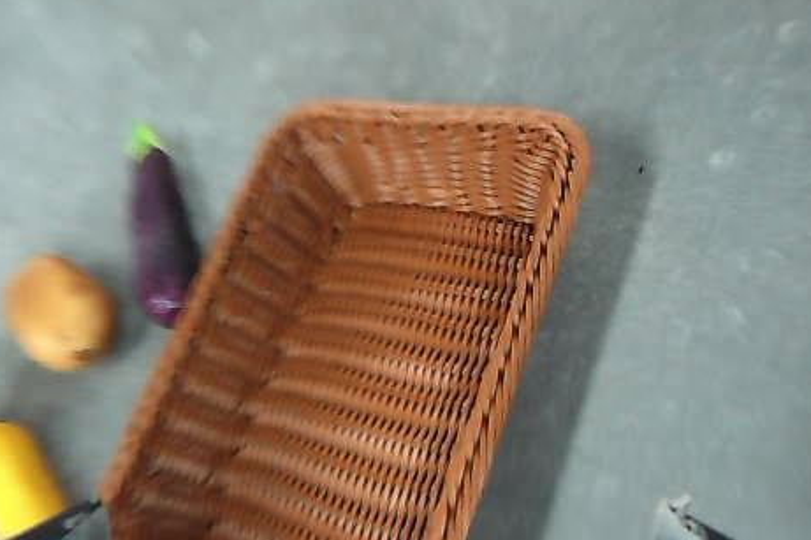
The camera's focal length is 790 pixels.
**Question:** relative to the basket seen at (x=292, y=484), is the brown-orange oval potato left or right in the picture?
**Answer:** Left.

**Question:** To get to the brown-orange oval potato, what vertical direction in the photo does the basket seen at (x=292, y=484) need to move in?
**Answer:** Up.

